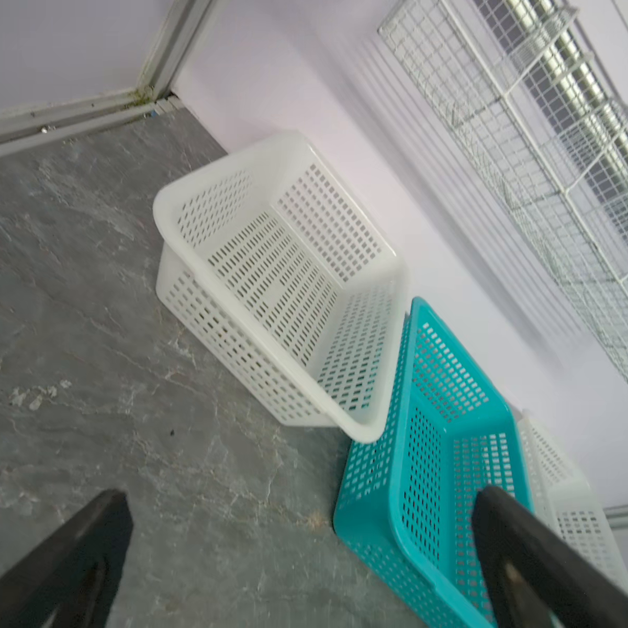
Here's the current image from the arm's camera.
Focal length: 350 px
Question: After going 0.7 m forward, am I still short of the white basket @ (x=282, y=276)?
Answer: no

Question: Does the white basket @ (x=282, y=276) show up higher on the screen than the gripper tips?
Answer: yes

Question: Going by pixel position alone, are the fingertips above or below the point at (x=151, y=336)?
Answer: below

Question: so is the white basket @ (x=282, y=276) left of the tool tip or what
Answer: yes

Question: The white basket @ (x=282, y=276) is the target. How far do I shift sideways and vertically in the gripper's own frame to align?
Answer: left: 0.010 m, then down: 0.093 m

